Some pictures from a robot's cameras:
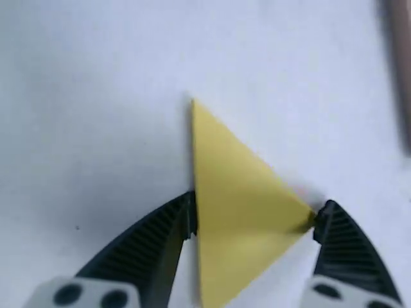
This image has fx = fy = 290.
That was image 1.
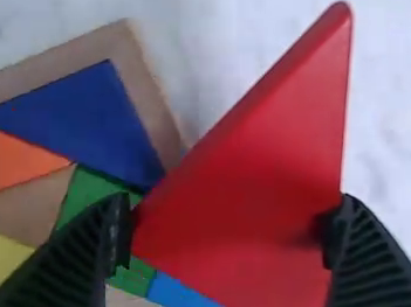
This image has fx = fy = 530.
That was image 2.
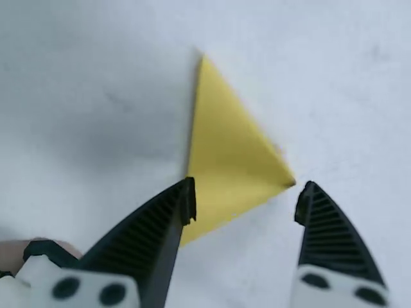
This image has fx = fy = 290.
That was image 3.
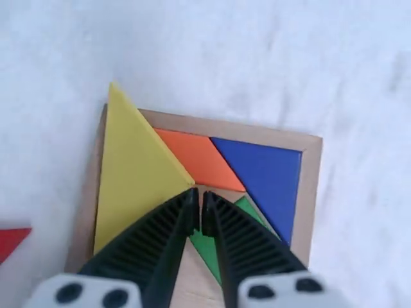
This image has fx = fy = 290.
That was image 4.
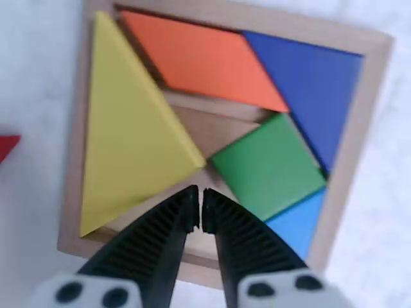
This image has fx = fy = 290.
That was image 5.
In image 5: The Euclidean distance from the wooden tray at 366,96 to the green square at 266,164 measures 48 mm.
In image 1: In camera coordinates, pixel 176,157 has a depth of 139 mm.
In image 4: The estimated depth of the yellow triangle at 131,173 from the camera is 155 mm.
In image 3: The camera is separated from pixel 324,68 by 130 mm.
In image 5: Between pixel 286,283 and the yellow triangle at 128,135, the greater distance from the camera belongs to the yellow triangle at 128,135.
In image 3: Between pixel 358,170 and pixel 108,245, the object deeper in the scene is pixel 358,170.
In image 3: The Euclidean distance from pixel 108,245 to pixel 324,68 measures 114 mm.
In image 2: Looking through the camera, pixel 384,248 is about 109 mm away.
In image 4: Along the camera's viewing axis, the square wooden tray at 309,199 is 152 mm out.
